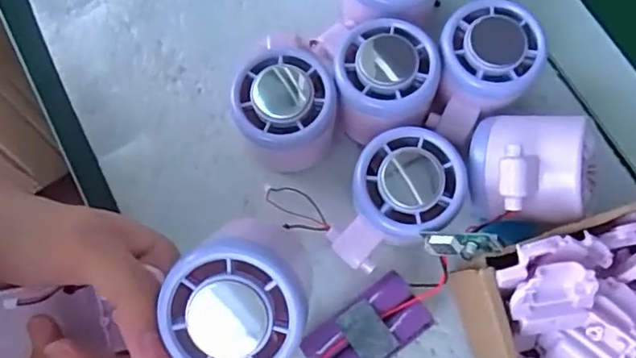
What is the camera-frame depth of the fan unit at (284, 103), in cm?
32.2
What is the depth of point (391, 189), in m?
0.279
